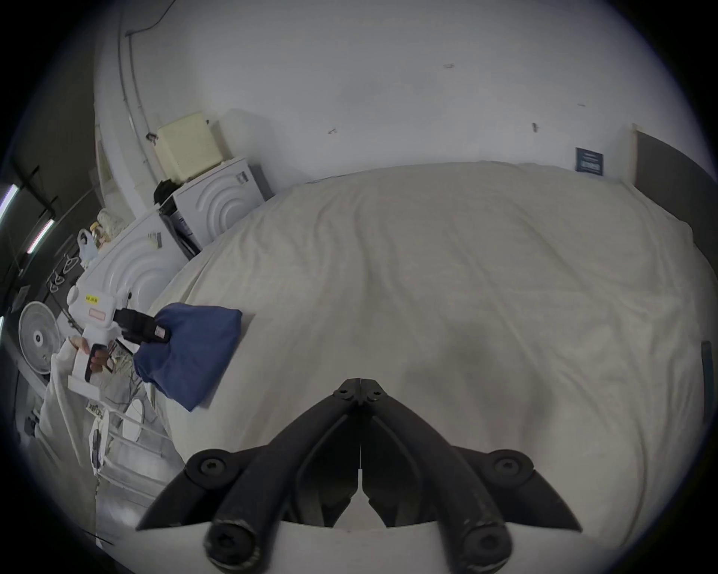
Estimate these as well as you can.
### depth check: point x=465, y=186 beyond point x=334, y=119? Format: JSON
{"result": false}

### depth check: point x=251, y=205 beyond point x=470, y=303? Format: JSON
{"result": true}

### depth check: point x=475, y=272 beyond point x=268, y=113? Format: JSON
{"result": false}

### Has point x=425, y=412 got more than 10 cm of space between it and the camera? Format: JSON
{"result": true}

### What is the true 3D distance from point x=475, y=272 to point x=268, y=113? (in cm) Format: JSON
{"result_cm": 141.2}

